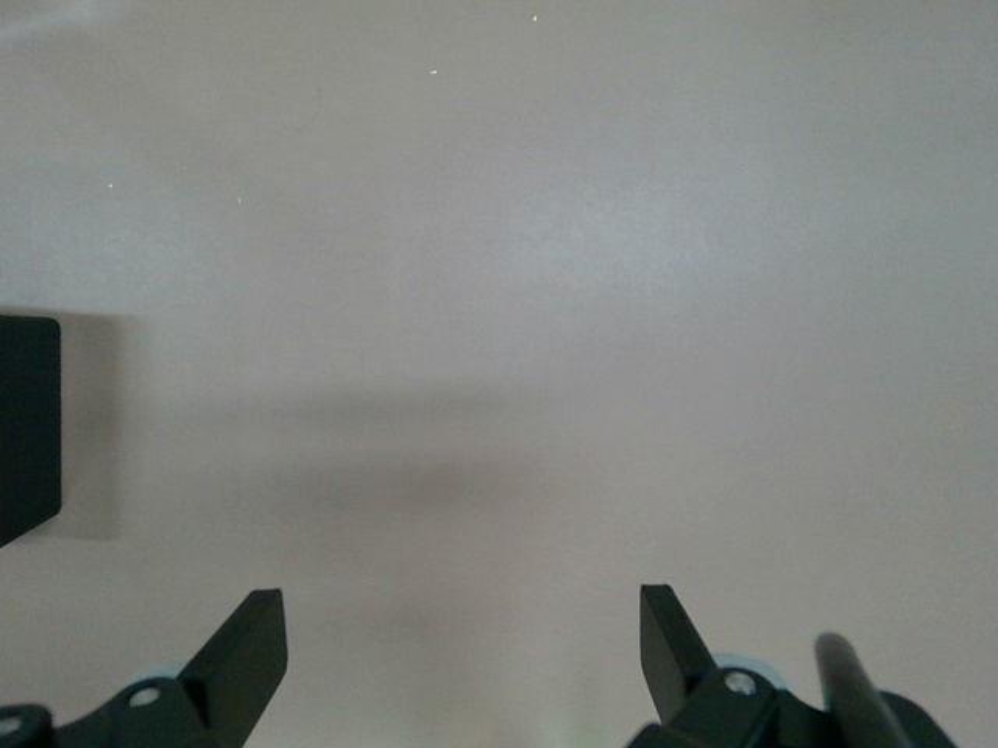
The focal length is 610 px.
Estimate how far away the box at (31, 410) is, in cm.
64.2
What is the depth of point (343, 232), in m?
0.628
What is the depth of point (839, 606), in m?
0.654
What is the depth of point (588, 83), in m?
0.602
